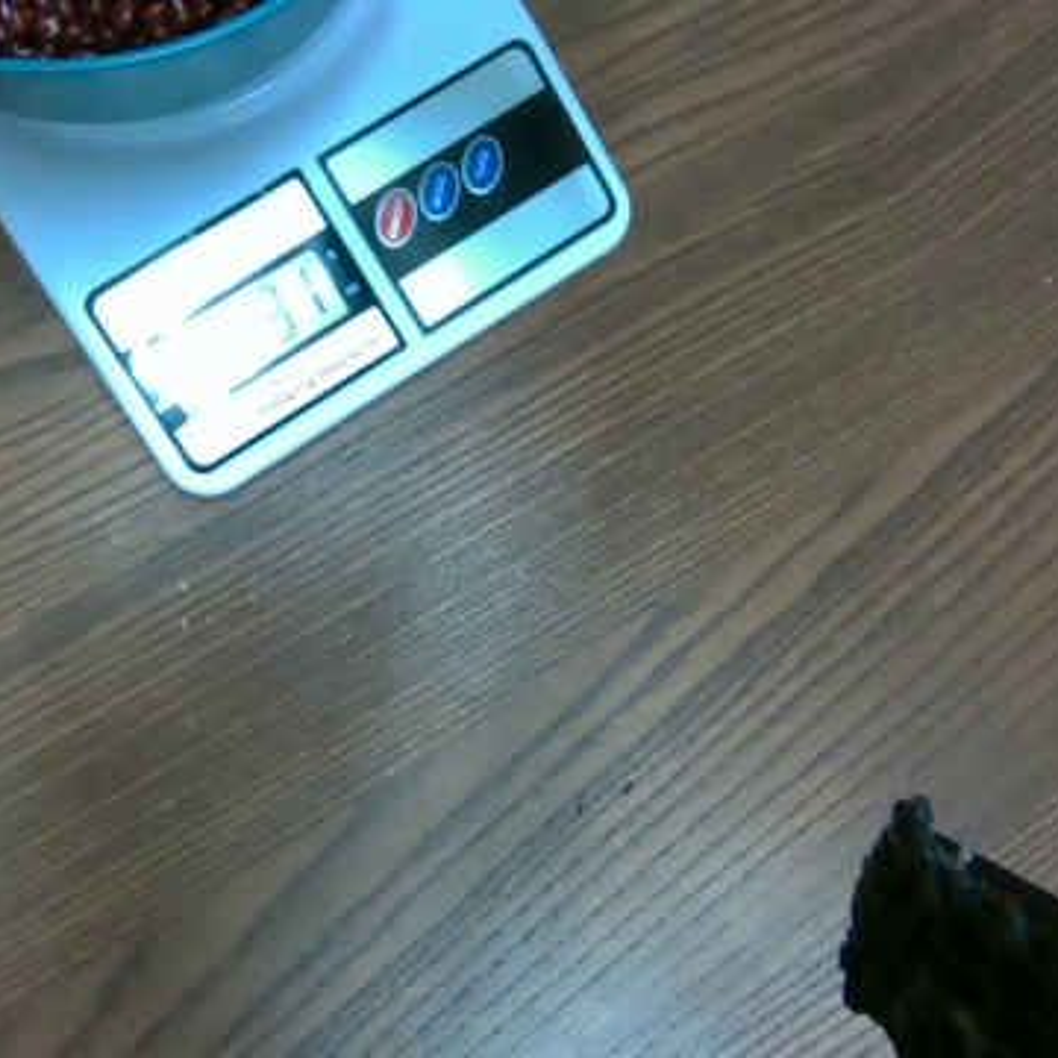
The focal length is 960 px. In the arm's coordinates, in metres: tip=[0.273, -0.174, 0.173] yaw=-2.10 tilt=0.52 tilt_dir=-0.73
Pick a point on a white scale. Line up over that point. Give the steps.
White scale: at (277, 239)
Where the gripper would land: (344, 677)
Error right in the image: about -0.020 m
Error up in the image: about 0.120 m
Image right, in the arm's axes = (cos(yaw), sin(yaw)) = (cos(-2.10), sin(-2.10)) = (-0.505, -0.863)
Image up, in the arm's axes = (-sin(yaw), cos(yaw)) = (0.863, -0.505)
Move = error right * image right + error up * image up = -0.020 * (-0.505, -0.863) + 0.120 * (0.863, -0.505) = (0.114, -0.043) m
New position = tip + move = (0.273, -0.174) + (0.114, -0.043) = (0.387, -0.217) m
Length of the move = sqrt(0.114^2 + (-0.043)^2) = 0.122 m
Already lined up (within 0.02 m)? 0.122 >= 0.02, so no
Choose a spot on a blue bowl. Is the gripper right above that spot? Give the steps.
Blue bowl: at (133, 86)
Where the gripper would land: (344, 677)
Error right in the image: about -0.049 m
Error up in the image: about 0.132 m
Image right, in the arm's axes = (cos(yaw), sin(yaw)) = (cos(-2.10), sin(-2.10)) = (-0.505, -0.863)
Image up, in the arm's axes = (-sin(yaw), cos(yaw)) = (0.863, -0.505)
Move = error right * image right + error up * image up = -0.049 * (-0.505, -0.863) + 0.132 * (0.863, -0.505) = (0.139, -0.024) m
New position = tip + move = (0.273, -0.174) + (0.139, -0.024) = (0.412, -0.198) m
Length of the move = sqrt(0.139^2 + (-0.024)^2) = 0.141 m
Lined up (within 0.02 m)? 0.141 >= 0.02, so no
